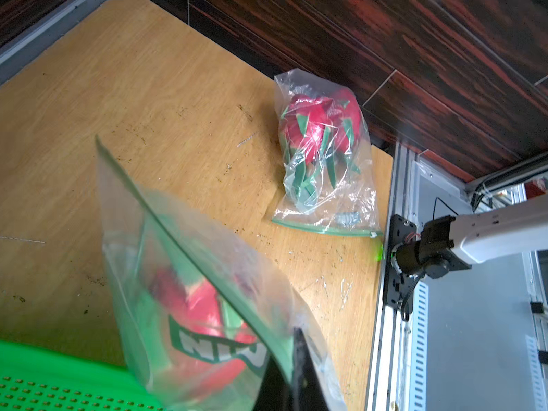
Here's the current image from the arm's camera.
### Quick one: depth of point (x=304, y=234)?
Looks like 17.8 in.

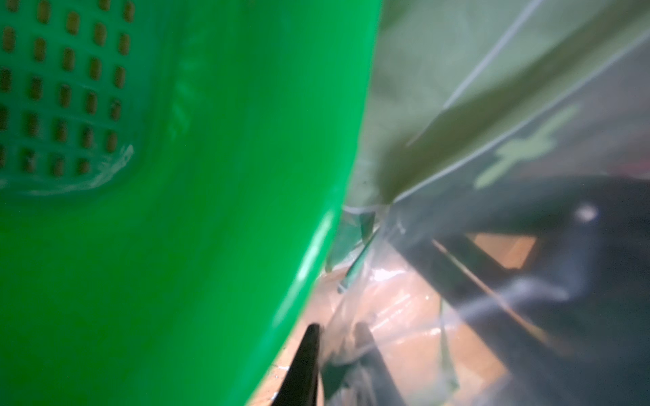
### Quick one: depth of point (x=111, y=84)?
Looks like 3.5 in.

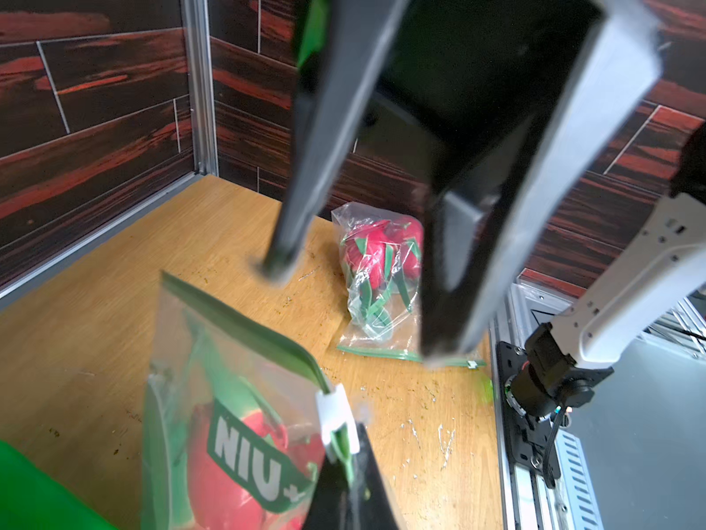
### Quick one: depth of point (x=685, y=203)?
Looks like 11.0 in.

